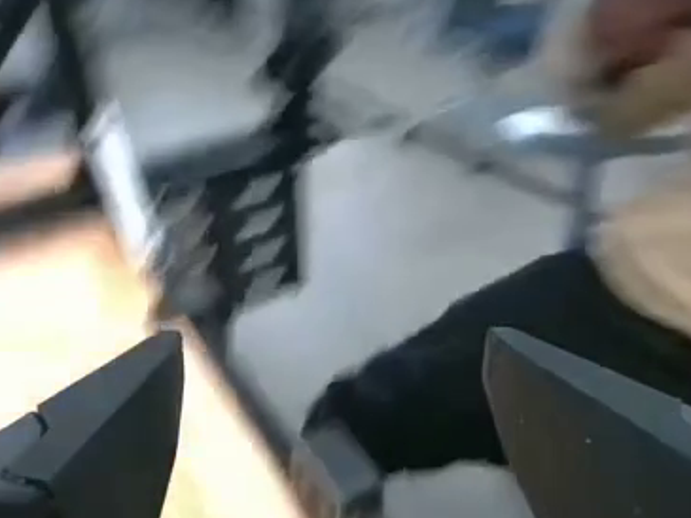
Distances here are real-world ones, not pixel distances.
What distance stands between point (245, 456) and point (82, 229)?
34.8 centimetres

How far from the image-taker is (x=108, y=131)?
1.883ft

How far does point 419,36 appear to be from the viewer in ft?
8.09

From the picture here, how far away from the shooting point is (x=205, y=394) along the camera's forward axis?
0.42 meters

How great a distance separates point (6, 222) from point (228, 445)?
0.38 metres

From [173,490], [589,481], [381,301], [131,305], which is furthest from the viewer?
[381,301]

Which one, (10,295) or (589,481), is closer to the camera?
(589,481)

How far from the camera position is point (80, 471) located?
62 mm

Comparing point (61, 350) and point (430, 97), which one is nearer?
point (61, 350)

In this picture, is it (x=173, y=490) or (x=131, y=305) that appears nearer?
(x=173, y=490)

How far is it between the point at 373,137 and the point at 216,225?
2.20 metres

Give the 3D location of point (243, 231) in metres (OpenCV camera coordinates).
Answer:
(-0.120, -0.032, 0.703)

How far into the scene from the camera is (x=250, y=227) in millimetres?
708

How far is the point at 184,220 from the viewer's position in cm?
65.7

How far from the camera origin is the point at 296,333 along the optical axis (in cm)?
169.2

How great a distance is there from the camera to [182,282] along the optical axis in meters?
0.54

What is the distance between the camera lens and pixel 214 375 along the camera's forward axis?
0.43 m

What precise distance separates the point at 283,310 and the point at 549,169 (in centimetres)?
133.9

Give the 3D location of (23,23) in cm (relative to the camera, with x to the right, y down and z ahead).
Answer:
(-28.1, -20.7, 49.9)

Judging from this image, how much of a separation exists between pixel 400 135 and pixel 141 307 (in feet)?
7.95

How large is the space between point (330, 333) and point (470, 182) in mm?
1026

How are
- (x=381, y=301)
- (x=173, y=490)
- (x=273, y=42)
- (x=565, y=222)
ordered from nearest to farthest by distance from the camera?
(x=173, y=490) → (x=273, y=42) → (x=381, y=301) → (x=565, y=222)

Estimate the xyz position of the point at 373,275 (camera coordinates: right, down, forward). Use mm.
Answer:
(81, 48, 1919)
